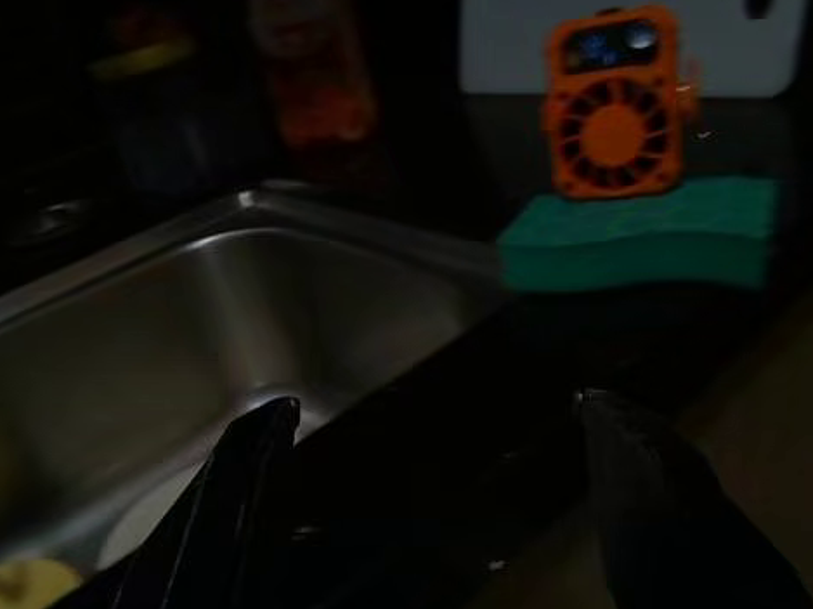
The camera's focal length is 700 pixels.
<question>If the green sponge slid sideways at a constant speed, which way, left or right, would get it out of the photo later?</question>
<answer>left</answer>
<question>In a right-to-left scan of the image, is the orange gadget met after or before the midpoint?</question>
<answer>before</answer>
